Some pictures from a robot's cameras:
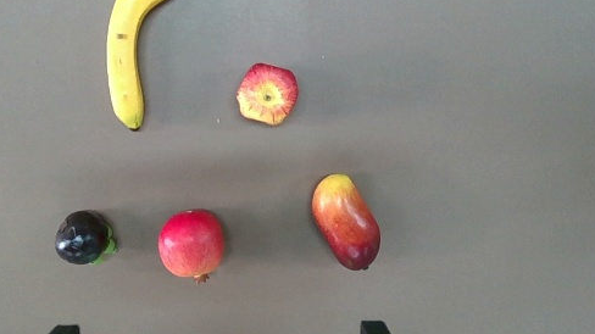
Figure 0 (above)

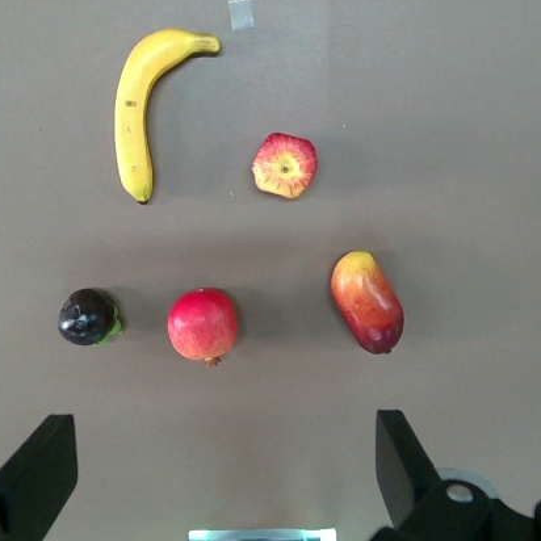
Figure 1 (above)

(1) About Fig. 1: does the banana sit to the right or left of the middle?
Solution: left
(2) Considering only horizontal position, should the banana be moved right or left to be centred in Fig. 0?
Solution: right
